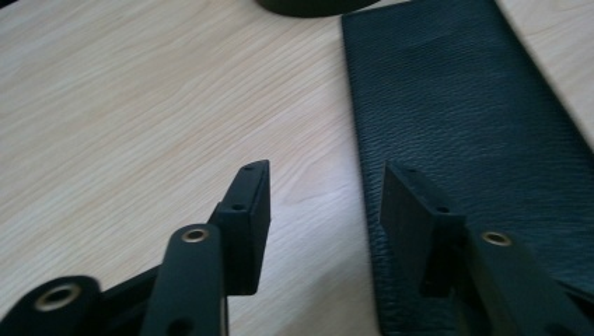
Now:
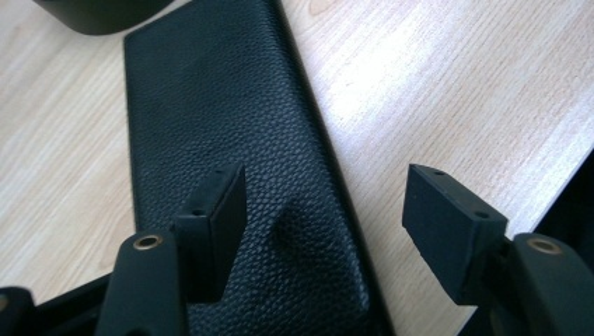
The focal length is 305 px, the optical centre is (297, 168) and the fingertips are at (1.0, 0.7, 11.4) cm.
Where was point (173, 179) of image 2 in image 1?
[406, 128]
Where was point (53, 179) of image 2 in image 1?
[236, 118]
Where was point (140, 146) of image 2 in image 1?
[365, 97]
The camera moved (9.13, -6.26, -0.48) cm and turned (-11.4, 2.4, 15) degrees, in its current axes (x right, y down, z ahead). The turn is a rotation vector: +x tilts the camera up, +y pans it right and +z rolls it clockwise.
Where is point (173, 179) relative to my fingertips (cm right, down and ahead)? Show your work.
Same point in image 1: (406, 128)
Lens distortion: small
Corrected for the turn = (406, 128) rotated by (11.4, -2.4, -15) degrees = (375, 38)
Shift in x = 375 − 173 = 202 px
Pixels from centre = 375 − 297 = 78 px
Depth = (focal length × move right − pixels from centre × move ahead) ÷ shift = (305 × 9.13 − 78 × (-0.48)) ÷ 202 = (2784.65 − (-37.44)) ÷ 202 = 2822.09 ÷ 202 = 14.0 cm
Right of the camera = (x − centre x) × depth ÷ focal length = (173 − 297) × 14.0 ÷ 305 = -5.7 cm
Down from the camera = (y − centre y) × depth ÷ focal length = (179 − 168) × 14.0 ÷ 305 = 0.5 cm
From the fingertips = (right, down, depth) − fingertips = (-5.7, 0.5, 14.0) − (1.0, 0.7, 11.4) = (-6.7, -0.2, 2.6) cm
Would the fingertips close on that exact spot? no
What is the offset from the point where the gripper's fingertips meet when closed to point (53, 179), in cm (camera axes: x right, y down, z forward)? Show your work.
Same point in image 1: (236, 118)
Lens distortion: small
Corrected for the turn = (236, 118) rotated by (11.4, -2.4, -15) degrees = (200, 73)
Shift in x = 200 − 53 = 147 px
Pixels from centre = 200 − 297 = -97 px
Depth = (focal length × move right − pixels from centre × move ahead) ÷ shift = (305 × 9.13 − (-97) × (-0.48)) ÷ 147 = (2784.65 − 46.56) ÷ 147 = 2738.09 ÷ 147 = 18.6 cm
Right of the camera = (x − centre x) × depth ÷ focal length = (53 − 297) × 18.6 ÷ 305 = -14.9 cm
Down from the camera = (y − centre y) × depth ÷ focal length = (179 − 168) × 18.6 ÷ 305 = 0.7 cm
From the fingertips = (right, down, depth) − fingertips = (-14.9, 0.7, 18.6) − (1.0, 0.7, 11.4) = (-15.9, 0.0, 7.2) cm
Would the fingertips close on that exact spot? no
